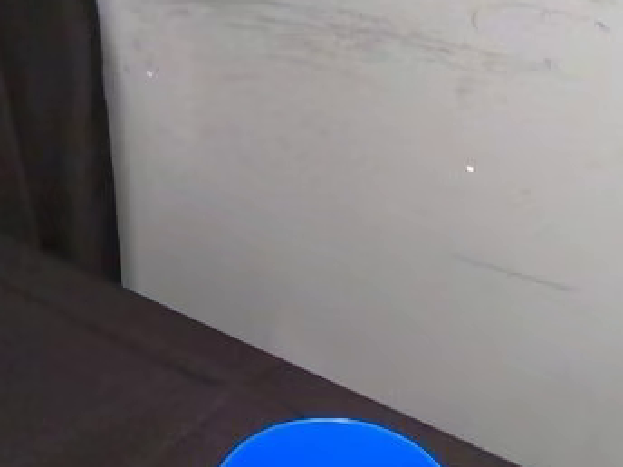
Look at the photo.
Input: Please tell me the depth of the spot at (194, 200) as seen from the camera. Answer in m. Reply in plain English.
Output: It's 0.865 m away.
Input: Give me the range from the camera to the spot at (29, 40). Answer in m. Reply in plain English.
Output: It's about 0.788 m away.
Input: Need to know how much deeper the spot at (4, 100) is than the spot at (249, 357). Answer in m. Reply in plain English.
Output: The spot at (4, 100) is 0.362 m farther back.
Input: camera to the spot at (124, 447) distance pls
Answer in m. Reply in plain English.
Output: 0.368 m, roughly.
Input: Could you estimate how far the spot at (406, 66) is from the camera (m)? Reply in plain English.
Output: It's about 0.656 m away.
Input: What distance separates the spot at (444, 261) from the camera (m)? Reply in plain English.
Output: Depth: 0.698 m.
